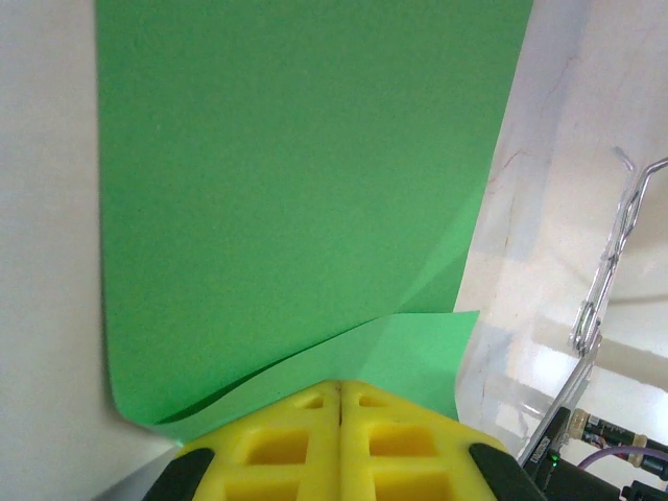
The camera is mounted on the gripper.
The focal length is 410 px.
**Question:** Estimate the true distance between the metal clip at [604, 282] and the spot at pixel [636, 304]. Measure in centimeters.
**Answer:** 21.5 centimeters

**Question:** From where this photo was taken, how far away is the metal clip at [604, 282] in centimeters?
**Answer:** 41.9 centimeters

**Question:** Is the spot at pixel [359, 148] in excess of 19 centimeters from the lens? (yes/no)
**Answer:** no

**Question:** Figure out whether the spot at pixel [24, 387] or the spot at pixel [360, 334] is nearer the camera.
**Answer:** the spot at pixel [24, 387]

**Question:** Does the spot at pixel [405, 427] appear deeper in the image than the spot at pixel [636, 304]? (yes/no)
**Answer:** no

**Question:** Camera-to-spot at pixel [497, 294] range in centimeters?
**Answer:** 16.9 centimeters

